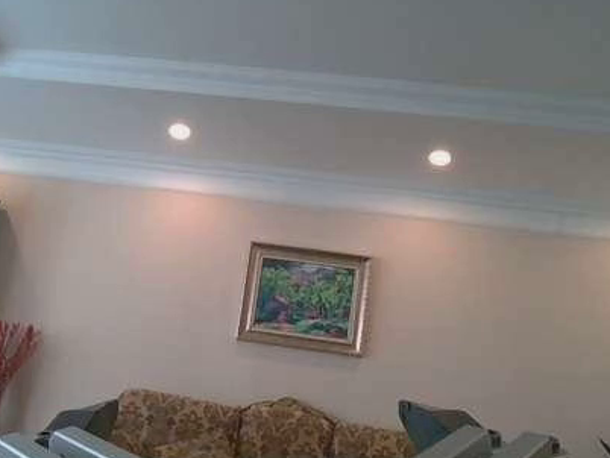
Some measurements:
the spot at pixel column 449, row 299 distance from lens: 3.9m
lens-to-spot at pixel column 307, row 395 distance: 3.7m
the spot at pixel column 377, row 432–the spot at pixel column 53, row 290 distance: 2.3m
depth to the spot at pixel column 223, row 304: 3.8m
point-to-point distance the spot at pixel column 589, row 381–the spot at pixel column 307, row 395: 1.7m
